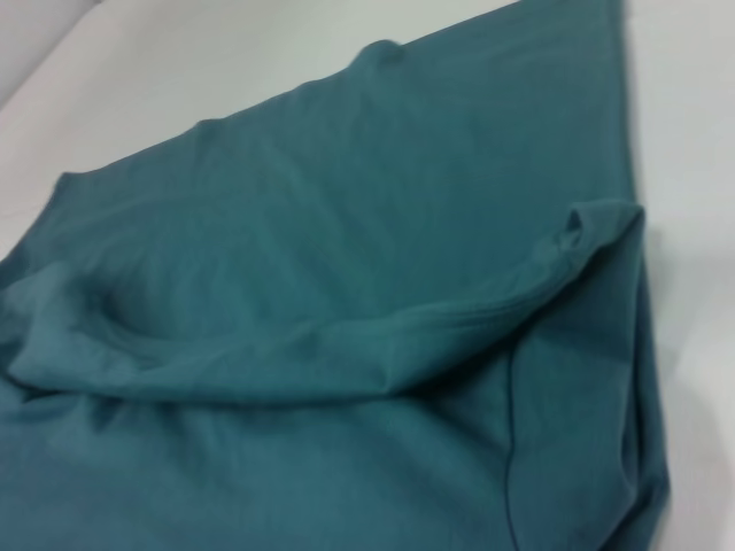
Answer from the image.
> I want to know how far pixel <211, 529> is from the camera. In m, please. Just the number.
0.296
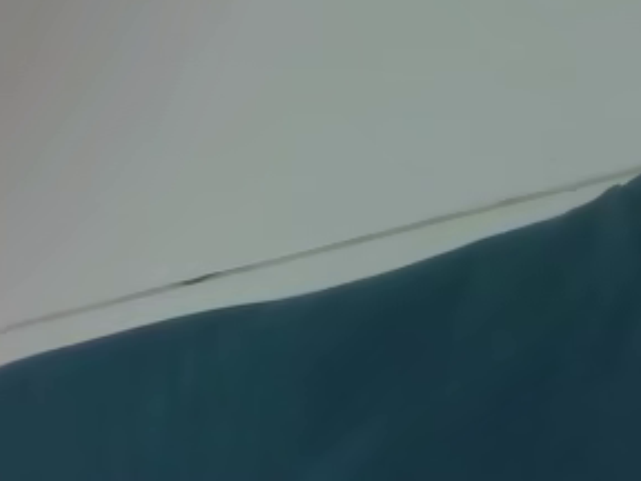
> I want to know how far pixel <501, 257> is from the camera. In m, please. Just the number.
0.392
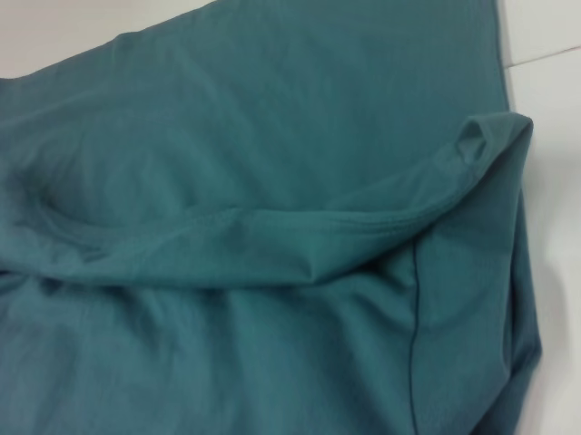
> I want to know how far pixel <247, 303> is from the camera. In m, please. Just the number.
0.287
